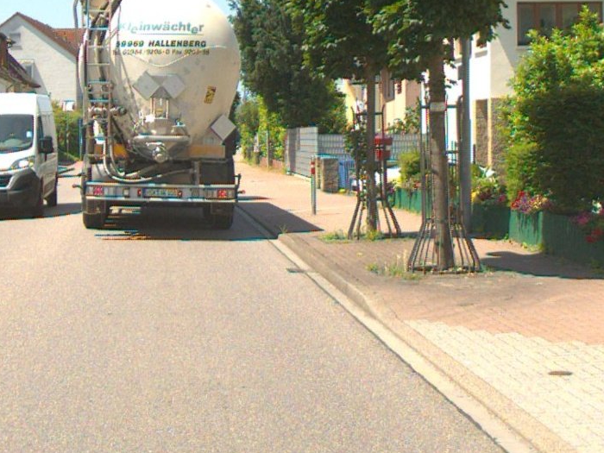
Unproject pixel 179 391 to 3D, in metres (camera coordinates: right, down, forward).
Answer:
(-0.74, 0.95, 8.45)

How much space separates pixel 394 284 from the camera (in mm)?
13590

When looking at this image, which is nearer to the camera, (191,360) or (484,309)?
(191,360)

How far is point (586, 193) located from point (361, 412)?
8.40 m

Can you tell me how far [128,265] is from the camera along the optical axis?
1654 centimetres

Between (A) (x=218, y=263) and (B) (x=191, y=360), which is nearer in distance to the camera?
(B) (x=191, y=360)

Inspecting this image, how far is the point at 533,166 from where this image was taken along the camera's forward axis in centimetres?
1792

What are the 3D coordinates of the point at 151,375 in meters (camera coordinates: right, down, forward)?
(-0.96, 0.90, 8.86)

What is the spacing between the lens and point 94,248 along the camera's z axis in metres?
19.2

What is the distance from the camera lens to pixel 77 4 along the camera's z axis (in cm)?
2041

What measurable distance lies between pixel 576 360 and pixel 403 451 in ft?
9.32

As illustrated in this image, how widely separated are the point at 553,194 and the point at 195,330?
6530 mm

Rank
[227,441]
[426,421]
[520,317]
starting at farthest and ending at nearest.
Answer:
[520,317] → [426,421] → [227,441]

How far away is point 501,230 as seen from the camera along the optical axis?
1918 centimetres

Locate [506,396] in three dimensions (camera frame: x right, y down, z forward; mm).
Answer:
(1191, 939, 8341)

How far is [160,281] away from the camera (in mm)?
14831

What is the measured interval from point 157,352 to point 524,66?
1188 inches

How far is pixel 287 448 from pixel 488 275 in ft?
24.3

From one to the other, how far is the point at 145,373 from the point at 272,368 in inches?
36.2

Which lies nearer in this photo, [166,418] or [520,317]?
[166,418]

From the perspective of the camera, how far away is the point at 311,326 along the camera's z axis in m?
11.4

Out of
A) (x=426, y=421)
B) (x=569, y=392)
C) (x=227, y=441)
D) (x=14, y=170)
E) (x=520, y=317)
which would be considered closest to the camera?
(x=227, y=441)

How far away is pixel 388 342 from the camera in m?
10.6
